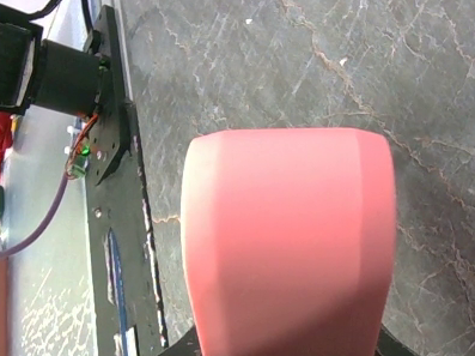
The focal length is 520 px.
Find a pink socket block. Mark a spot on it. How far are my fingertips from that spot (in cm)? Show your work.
Where the fingertips would meet: pixel (289, 309), depth: about 15.0 cm
Pink socket block: pixel (288, 198), depth: about 7.0 cm
Ahead = object depth - fingertip depth = 7.0 - 15.0 = -8.0 cm
Right of the fingertips: about 0.1 cm
Down from the fingertips: about -2.4 cm
Distance = sqrt(ahead^2 + right^2 + down^2) = sqrt((-8.0)^2 + 0.1^2 + (-2.4)^2) = 8.4 cm
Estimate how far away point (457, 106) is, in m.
0.197
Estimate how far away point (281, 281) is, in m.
0.073
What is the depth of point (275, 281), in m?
0.073
